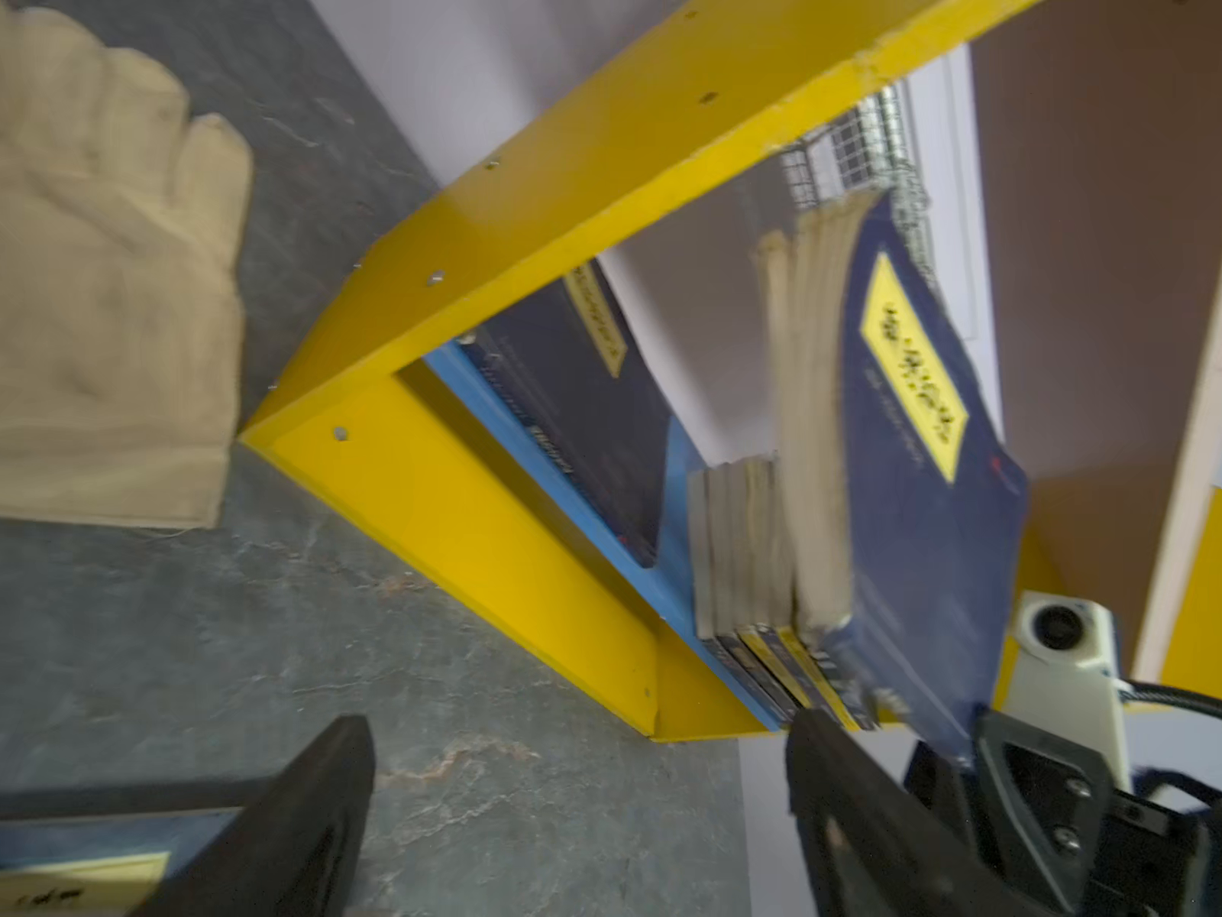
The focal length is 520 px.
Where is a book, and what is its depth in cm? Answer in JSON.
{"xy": [905, 488], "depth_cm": 18.5}
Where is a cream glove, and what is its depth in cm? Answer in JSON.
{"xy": [39, 212], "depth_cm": 22.6}
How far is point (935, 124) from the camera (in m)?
0.456
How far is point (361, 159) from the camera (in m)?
0.433
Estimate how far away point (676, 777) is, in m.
0.600
